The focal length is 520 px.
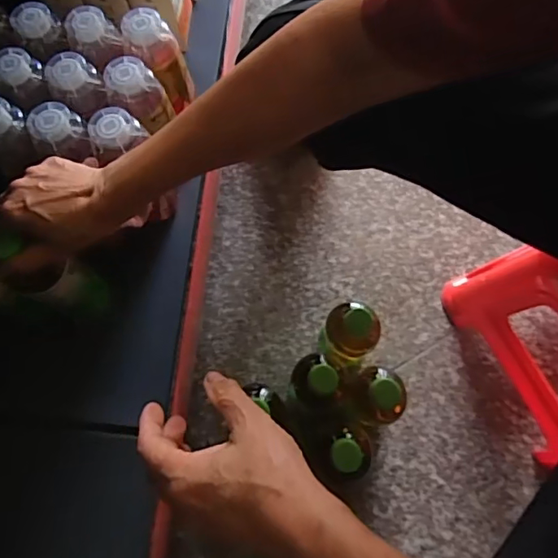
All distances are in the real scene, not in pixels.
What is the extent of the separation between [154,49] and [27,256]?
0.283m

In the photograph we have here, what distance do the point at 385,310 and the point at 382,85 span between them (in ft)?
1.664

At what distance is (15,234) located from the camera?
43.8 cm

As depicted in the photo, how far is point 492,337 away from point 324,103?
48.2cm

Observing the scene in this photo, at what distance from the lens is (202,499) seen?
31.4cm

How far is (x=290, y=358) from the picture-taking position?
0.794m

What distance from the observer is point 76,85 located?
0.550 metres

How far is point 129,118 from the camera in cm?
53.3

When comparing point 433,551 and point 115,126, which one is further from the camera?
point 433,551

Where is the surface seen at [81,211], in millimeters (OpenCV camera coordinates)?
(-166, -61, 428)

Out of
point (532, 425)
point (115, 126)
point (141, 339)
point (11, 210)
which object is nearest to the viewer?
point (11, 210)

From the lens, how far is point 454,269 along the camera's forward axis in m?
0.825

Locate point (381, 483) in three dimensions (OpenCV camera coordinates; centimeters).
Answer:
(13.9, 26.5, 75.4)

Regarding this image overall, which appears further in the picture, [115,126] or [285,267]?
[285,267]

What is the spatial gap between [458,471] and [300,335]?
0.279 metres

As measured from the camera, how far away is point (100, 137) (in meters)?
0.507

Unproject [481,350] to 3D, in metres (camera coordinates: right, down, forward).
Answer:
(0.300, 0.094, 0.795)

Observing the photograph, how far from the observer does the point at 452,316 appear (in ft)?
2.639

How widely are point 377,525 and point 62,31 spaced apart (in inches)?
29.89

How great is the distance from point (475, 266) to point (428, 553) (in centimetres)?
40.2

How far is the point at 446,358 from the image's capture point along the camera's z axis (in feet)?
2.599

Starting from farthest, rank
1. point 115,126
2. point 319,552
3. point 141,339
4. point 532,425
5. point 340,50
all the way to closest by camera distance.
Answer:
point 532,425, point 141,339, point 115,126, point 340,50, point 319,552

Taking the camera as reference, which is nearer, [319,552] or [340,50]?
[319,552]
